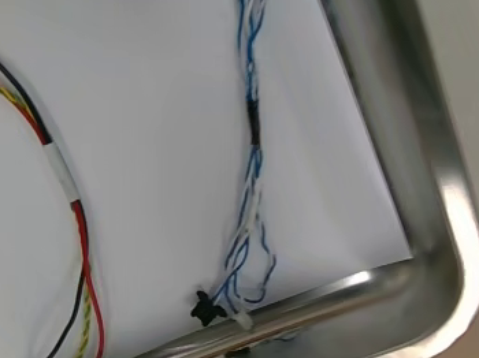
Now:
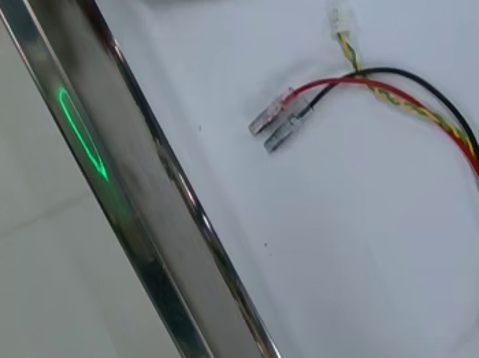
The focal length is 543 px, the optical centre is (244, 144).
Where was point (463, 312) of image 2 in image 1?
[50, 269]
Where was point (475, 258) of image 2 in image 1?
[53, 219]
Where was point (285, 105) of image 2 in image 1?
out of view
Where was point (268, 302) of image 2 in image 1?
out of view
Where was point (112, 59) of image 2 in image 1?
out of view
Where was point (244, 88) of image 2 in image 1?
out of view
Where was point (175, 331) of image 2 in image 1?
out of view
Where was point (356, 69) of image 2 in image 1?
out of view
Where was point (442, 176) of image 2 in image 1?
[8, 140]
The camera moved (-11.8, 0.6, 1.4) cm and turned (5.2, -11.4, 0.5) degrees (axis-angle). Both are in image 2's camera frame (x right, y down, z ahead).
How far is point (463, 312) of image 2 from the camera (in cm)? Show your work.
In image 1: (50, 269)
Lens distortion: small
With the camera's turn undone = (50, 269) rotated by (-5.2, 11.4, -0.5) degrees = (163, 316)
Shift in x = 163 − 463 = -300 px
Pixels from centre = 163 − 244 = -81 px
Depth = (focal length × move right − pixels from centre × move ahead) / shift = (543 × (-11.8) − (-81) × 1.4) / (-300) = (-6407.4 − (-113.4)) / (-300) = -6294 / (-300) = 21.0 cm
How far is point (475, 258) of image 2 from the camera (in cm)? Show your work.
In image 1: (53, 219)
Lens distortion: small
With the camera's turn undone = (53, 219) rotated by (-5.2, 11.4, -0.5) degrees = (167, 266)
Shift in x = 167 − 475 = -308 px
Pixels from centre = 167 − 244 = -77 px
Depth = (focal length × move right − pixels from centre × move ahead) / shift = (543 × (-11.8) − (-77) × 1.4) / (-308) = (-6407.4 − (-107.8)) / (-308) = -6299.6 / (-308) = 20.5 cm
